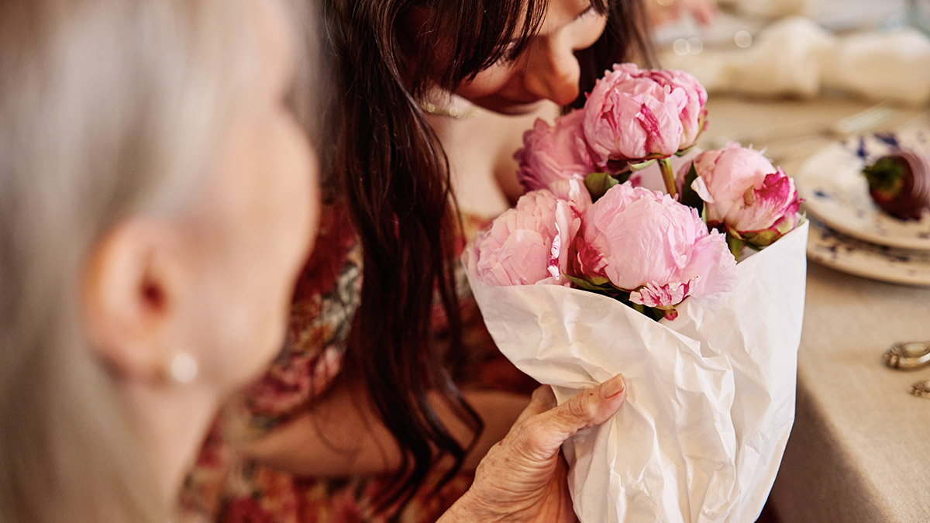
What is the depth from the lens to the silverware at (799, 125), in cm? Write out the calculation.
Edge pixels: (708, 123), (890, 123)
Actual size parallel to the image plane ≈ 27.8 cm
Apparent size = 890 - 708 = 182 px
Focal length ≈ 670 px
Distance = focal length × actual size / apparent size = 670 × 27.8 / 182 = 102.3 cm
